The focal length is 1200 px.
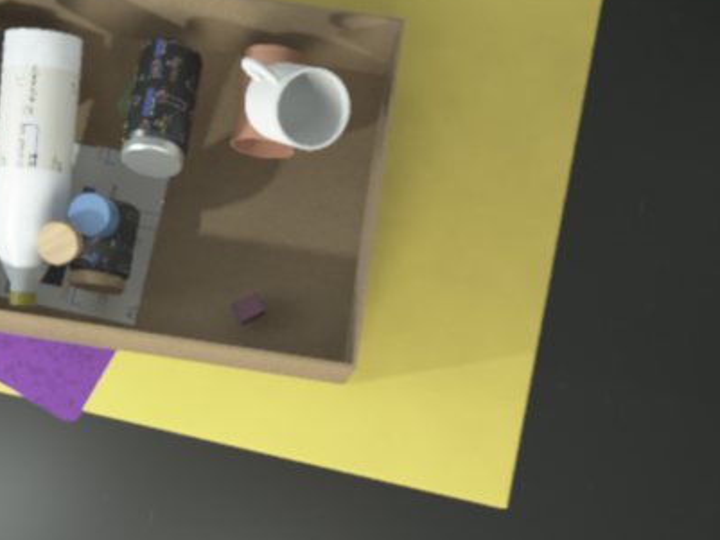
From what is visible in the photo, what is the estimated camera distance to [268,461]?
2.063 meters

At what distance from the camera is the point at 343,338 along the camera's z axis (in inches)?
57.29

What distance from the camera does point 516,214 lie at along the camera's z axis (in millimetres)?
1508

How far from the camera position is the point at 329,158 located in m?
1.498

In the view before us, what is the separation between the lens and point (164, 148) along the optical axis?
1321 millimetres

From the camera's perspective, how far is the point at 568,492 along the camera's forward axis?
2.100 m

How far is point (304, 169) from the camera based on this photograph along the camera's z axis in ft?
4.895

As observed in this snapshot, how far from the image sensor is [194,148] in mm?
1485
